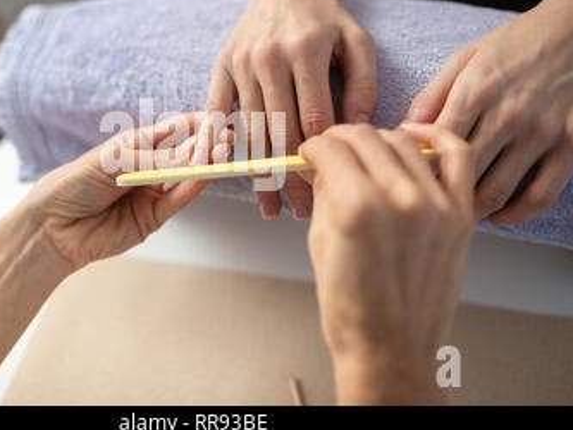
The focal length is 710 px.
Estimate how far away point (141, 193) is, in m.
0.480
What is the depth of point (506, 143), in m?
0.396
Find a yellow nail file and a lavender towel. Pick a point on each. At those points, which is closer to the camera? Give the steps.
Yellow nail file: at (222, 171), depth ≈ 37.8 cm
Lavender towel: at (179, 61), depth ≈ 48.0 cm
Comparison: 37.8 < 48.0
Answer: yellow nail file
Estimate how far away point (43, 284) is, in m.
0.459
